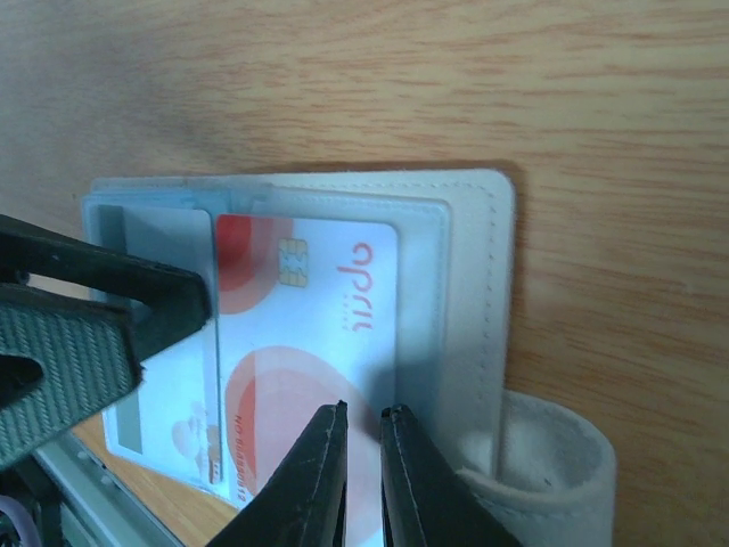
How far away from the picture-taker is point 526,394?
0.273ft

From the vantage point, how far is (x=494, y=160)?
8.1 centimetres

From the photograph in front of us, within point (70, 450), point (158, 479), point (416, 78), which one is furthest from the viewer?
point (70, 450)

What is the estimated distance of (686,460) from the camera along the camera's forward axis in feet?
0.23

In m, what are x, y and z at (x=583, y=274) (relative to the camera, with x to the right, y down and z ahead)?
(0.037, 0.001, 0.075)

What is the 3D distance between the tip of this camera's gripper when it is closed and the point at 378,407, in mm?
5

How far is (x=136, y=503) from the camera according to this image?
23.9cm

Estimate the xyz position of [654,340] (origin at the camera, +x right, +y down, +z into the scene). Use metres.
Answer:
(0.046, 0.011, 0.070)

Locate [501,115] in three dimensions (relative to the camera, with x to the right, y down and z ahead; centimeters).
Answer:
(2.5, -2.7, 7.9)

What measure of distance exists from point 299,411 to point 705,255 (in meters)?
0.09

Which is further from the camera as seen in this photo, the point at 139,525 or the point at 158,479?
the point at 139,525

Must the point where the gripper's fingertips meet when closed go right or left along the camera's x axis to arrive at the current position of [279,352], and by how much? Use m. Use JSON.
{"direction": "left", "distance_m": 0.021}

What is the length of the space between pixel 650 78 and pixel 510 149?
22 mm

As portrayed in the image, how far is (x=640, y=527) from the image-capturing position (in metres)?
0.07

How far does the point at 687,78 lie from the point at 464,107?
0.03 meters

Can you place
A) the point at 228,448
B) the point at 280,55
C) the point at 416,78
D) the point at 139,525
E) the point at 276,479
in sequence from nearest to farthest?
the point at 276,479, the point at 416,78, the point at 280,55, the point at 228,448, the point at 139,525

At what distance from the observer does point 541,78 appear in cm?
7.4

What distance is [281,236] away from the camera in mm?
106

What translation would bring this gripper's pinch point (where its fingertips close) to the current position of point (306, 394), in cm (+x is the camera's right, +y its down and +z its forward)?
(-1.4, -0.4, 1.3)

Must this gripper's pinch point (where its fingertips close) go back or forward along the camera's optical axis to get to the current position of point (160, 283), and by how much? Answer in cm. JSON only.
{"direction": "forward", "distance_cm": 2.3}

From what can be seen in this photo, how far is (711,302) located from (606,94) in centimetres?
3.5

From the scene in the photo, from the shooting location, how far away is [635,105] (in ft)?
0.22

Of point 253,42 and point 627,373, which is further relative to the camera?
point 253,42

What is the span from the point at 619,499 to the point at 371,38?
0.324 feet

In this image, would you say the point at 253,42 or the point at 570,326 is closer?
the point at 570,326

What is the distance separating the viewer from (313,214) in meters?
0.10
